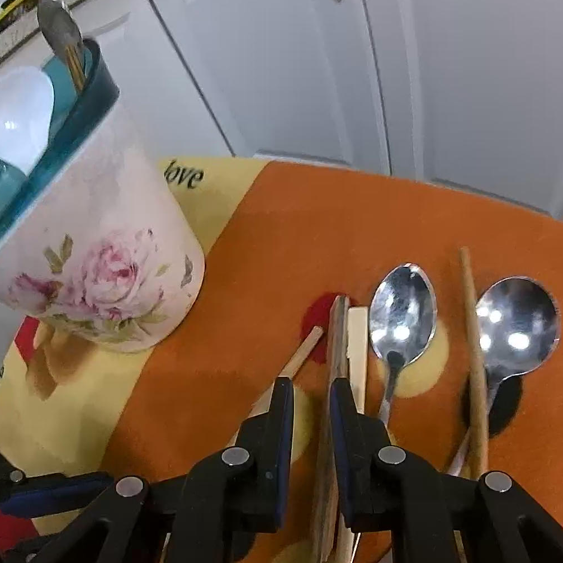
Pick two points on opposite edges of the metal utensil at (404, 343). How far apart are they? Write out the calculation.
Physical size: about 2.5 cm
Edge pixels: (371, 343), (429, 343)
Size in the image = 429 - 371 = 58 px
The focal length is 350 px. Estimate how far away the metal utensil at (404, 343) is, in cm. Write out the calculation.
Depth = focal length * physical size / size in the image = 350 * 2.5 / 58 = 15.1 cm
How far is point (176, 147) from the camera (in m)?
0.716
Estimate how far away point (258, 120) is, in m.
0.725
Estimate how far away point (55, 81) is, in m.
0.122
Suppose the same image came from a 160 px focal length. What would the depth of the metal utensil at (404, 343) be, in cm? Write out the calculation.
Depth = focal length * physical size / size in the image = 160 * 2.5 / 58 = 6.9 cm
